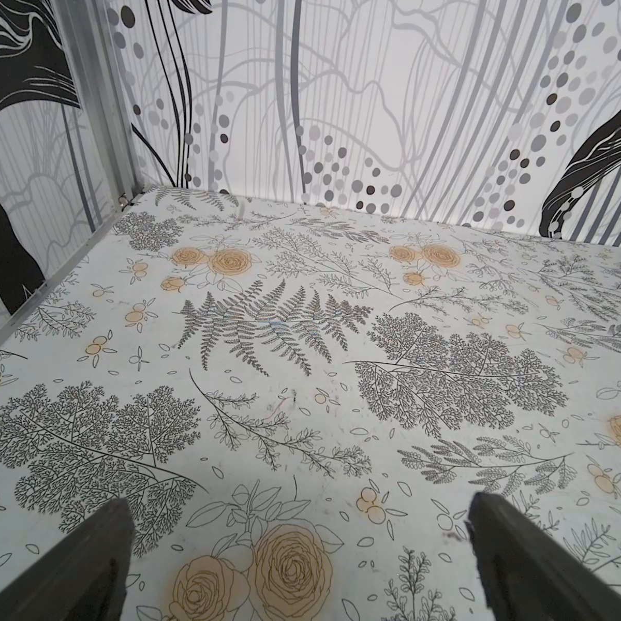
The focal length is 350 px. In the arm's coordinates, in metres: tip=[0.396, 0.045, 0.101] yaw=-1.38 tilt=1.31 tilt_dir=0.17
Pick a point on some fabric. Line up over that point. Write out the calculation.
Fabric: at (283, 371)
Spot straight below the gripper: (277, 601)
Gap right in the picture ≈ -0.001 m
Gap up in the picture ≈ 0.125 m
Picture right, in the arm's axes = (cos(yaw), sin(yaw)) = (cos(-1.38), sin(-1.38)) = (0.190, -0.982)
Picture up, in the arm's axes = (-sin(yaw), cos(yaw)) = (0.982, 0.190)
Move = gap right × picture right + gap up × picture up = -0.001 × (0.190, -0.982) + 0.125 × (0.982, 0.190) = (0.123, 0.025) m
Target = tip + move = (0.396, 0.045) + (0.123, 0.025) = (0.519, 0.070) m
Length of the move = √(0.123² + 0.025²) = 0.126 m
Lined up to begin with (within 0.02 m)? 0.126 ≥ 0.02, so no
